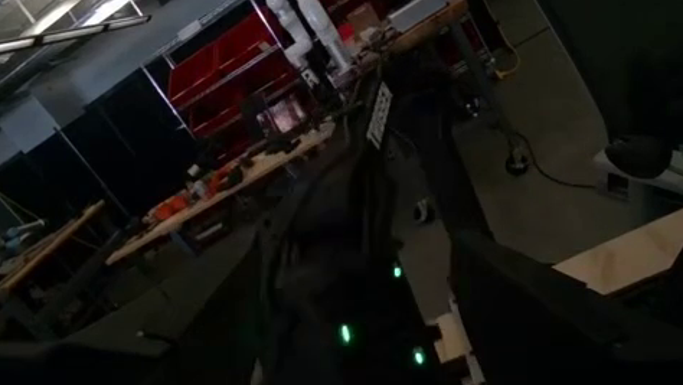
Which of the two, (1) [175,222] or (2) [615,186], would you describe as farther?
(1) [175,222]

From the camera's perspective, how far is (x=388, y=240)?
1.073 ft

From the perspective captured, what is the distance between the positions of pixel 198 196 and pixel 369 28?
4.678 ft

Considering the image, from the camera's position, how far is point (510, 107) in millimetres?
3356

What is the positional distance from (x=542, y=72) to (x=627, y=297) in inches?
132.43

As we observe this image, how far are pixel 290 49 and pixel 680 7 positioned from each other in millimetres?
1648

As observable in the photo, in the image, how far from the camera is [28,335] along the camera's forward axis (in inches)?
113.63

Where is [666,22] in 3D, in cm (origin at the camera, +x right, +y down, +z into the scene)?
(83.5, -43.8, 120.2)

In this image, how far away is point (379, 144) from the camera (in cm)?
38.3

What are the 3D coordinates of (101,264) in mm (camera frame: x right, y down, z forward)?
(-1654, 496, 3160)

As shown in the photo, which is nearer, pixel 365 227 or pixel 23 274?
pixel 365 227

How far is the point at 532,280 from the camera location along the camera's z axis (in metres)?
0.08

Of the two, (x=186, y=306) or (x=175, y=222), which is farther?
(x=175, y=222)

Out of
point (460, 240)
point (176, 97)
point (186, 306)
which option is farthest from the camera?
point (176, 97)

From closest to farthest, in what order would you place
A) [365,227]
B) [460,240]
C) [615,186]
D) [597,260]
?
[460,240]
[365,227]
[597,260]
[615,186]

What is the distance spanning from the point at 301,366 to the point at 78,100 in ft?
16.58

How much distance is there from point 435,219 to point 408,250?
9.76 inches

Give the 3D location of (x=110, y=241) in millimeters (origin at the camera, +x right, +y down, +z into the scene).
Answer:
(-1637, 346, 3242)

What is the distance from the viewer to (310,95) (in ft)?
9.88

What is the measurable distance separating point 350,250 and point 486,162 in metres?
2.74

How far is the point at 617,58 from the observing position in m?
1.18

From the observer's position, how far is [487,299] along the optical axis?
0.09 metres

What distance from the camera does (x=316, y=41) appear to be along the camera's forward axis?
2.38 meters
